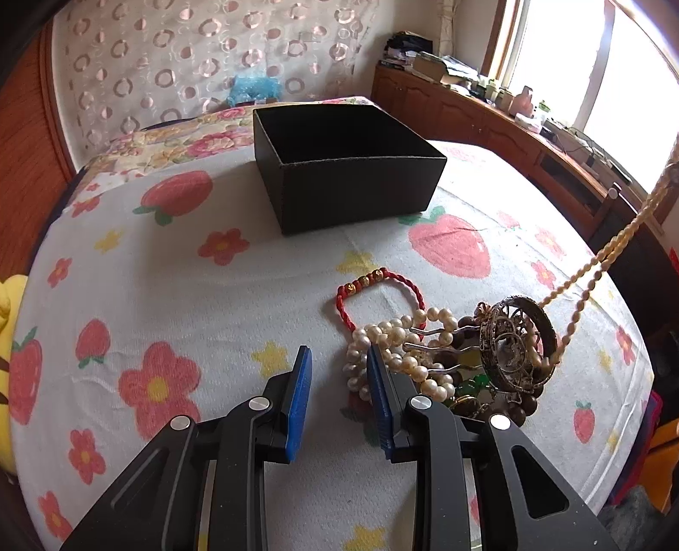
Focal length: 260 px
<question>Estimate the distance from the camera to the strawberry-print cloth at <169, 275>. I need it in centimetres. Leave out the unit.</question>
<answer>15.0</answer>
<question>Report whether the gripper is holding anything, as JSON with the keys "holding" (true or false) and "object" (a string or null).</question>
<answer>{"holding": false, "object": null}</answer>
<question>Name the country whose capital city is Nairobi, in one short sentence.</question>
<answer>Nairobi is the capital of Kenya.</answer>
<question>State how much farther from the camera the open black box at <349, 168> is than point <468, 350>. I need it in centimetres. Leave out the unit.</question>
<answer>3.1</answer>
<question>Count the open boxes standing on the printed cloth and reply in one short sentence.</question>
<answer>There is one open box on the cloth.</answer>
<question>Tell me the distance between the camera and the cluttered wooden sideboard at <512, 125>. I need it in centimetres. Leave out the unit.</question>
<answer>95.5</answer>
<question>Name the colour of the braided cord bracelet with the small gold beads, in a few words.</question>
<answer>Bright red.</answer>
